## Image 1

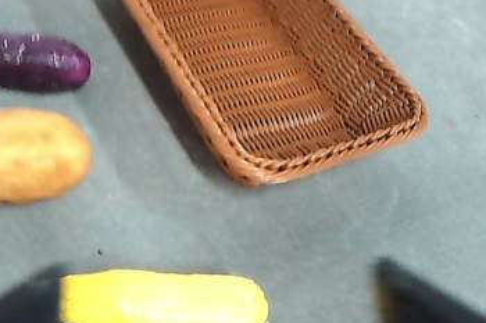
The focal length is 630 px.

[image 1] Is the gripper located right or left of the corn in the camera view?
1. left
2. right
2
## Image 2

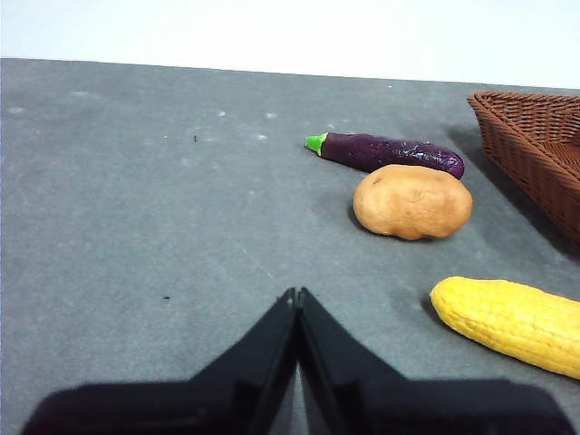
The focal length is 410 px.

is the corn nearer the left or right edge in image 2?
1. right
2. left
1
